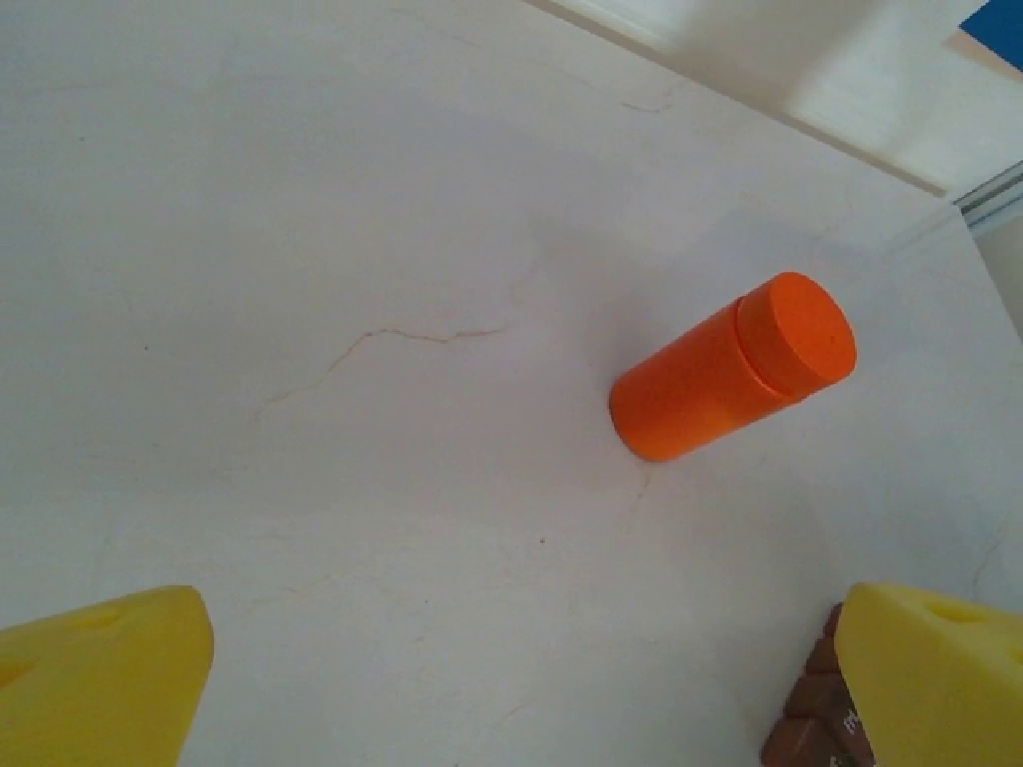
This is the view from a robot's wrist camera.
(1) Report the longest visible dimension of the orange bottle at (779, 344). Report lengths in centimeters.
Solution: 11.7 centimeters
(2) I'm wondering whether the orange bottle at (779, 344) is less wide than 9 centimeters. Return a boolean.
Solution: true
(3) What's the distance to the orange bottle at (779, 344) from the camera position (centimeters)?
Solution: 24.6 centimeters
